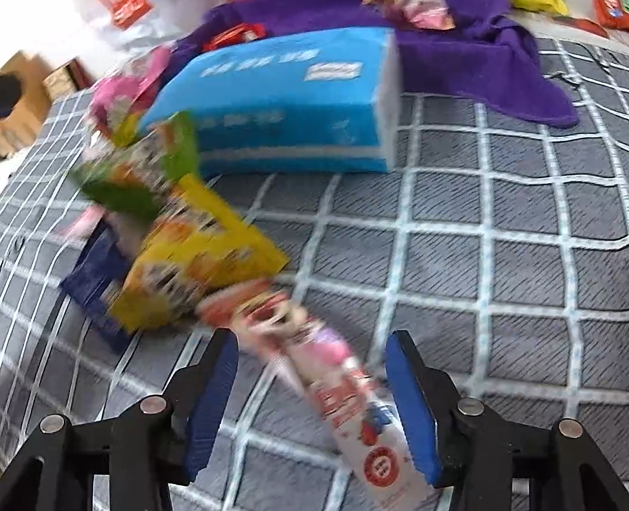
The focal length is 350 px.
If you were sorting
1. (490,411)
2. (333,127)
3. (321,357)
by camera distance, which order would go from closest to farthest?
(490,411)
(321,357)
(333,127)

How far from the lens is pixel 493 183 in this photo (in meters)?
0.170

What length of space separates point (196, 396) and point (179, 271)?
8.4 cm

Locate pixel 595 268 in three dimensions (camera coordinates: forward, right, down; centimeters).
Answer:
(12.9, 13.3, 0.7)

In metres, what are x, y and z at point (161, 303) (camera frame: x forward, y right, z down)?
(0.151, -0.070, 0.022)

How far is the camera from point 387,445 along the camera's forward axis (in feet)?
0.340

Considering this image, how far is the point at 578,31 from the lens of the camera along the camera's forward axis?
240mm

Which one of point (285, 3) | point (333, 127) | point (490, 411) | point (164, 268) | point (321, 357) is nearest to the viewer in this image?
point (490, 411)

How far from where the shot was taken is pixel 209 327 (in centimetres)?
16.4

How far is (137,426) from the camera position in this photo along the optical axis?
0.062 m

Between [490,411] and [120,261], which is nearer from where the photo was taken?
[490,411]

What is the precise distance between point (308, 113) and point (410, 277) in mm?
92

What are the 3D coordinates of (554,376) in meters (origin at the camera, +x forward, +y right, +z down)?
(0.111, 0.095, 0.048)

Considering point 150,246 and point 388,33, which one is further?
point 388,33

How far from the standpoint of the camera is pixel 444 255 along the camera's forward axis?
15.8 centimetres

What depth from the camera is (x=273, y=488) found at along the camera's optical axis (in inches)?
4.70

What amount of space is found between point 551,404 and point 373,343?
3.13 inches

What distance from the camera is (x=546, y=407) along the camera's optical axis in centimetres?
10.6

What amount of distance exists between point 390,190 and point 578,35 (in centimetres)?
30.4

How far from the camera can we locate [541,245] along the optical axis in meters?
0.145

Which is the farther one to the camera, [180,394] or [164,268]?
[164,268]

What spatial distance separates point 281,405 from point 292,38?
20.8cm

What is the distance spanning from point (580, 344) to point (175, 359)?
0.184 m
